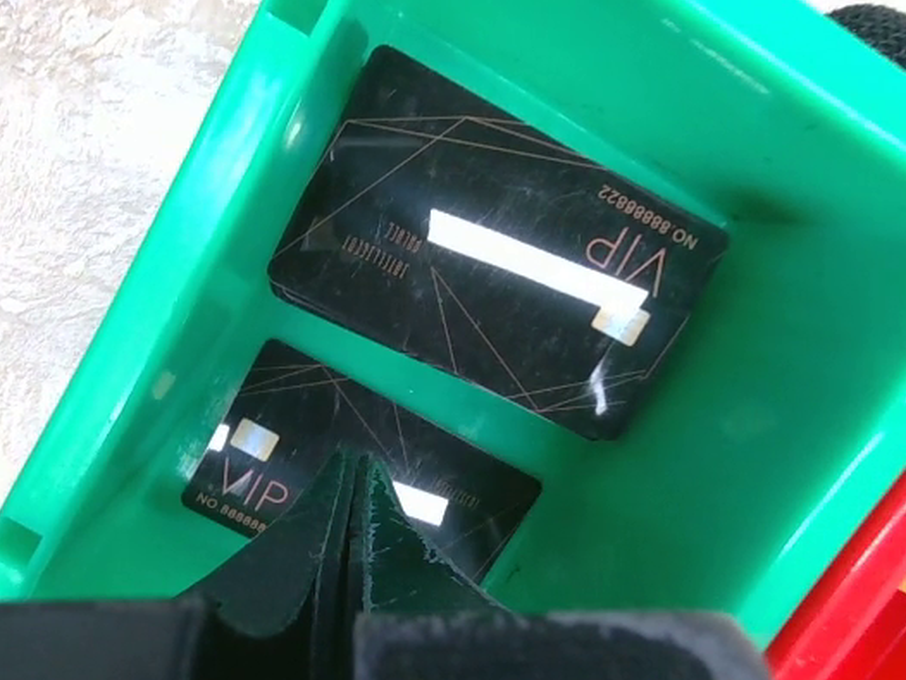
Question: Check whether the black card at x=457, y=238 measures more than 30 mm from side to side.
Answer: Yes

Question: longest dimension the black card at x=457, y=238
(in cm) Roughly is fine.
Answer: 9

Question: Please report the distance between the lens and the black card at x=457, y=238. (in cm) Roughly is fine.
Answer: 14

